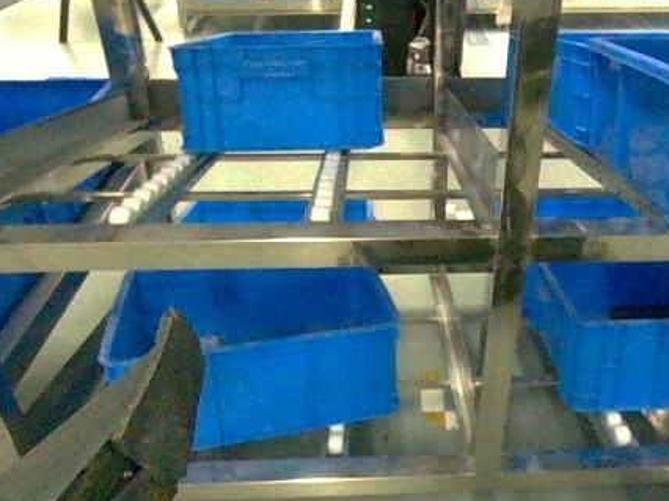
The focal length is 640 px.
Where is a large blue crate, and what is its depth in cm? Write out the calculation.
Pixel: (259, 90)
Endpoints: (180, 93), (380, 89)
Apparent size = √((380 - 180)² + (93 - 89)²) = 200 px
Actual size ≈ 30.0 cm
Distance = focal length × actual size / apparent size = 640 × 30.0 / 200 = 96.0 cm
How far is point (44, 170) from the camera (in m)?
0.951
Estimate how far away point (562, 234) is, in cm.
71.1
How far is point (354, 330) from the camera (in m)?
0.936
